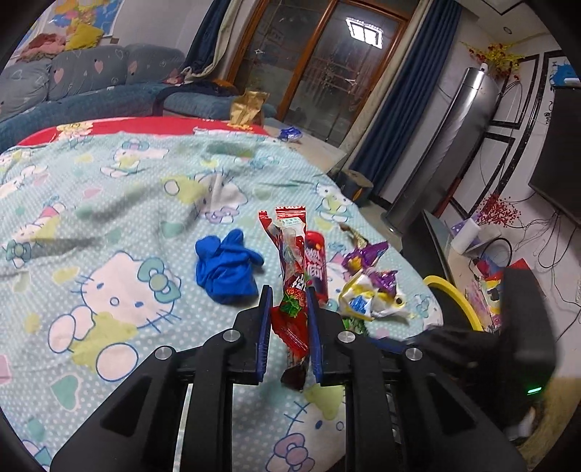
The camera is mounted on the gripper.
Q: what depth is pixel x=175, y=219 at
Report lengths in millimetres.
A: 216mm
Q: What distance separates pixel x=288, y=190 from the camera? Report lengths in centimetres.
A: 36.6cm
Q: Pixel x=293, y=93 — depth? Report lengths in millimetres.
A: 2101mm
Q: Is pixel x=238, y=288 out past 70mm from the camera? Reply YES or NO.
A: YES
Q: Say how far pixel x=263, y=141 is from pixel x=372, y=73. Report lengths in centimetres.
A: 218.3cm
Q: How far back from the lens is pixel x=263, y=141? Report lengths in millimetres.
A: 535mm
